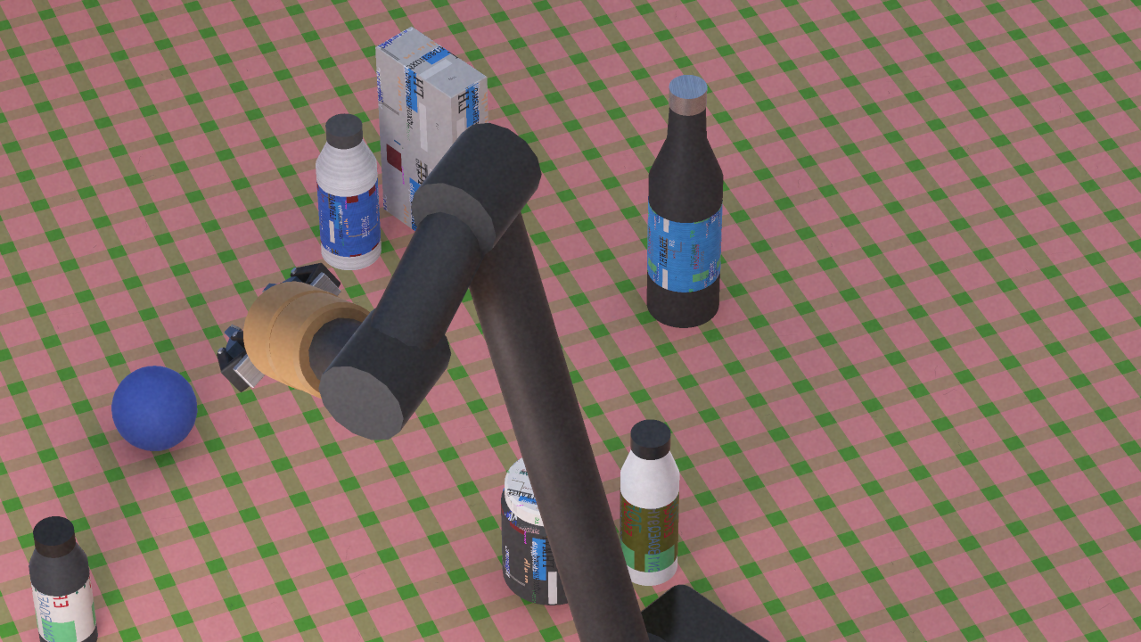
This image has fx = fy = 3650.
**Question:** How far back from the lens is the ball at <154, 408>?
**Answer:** 2.85 metres

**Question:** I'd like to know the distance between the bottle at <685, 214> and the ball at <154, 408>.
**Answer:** 0.45 metres

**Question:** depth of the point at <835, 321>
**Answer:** 3.00 metres

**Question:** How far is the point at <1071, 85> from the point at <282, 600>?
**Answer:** 0.90 metres

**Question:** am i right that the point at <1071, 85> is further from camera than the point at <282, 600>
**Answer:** yes

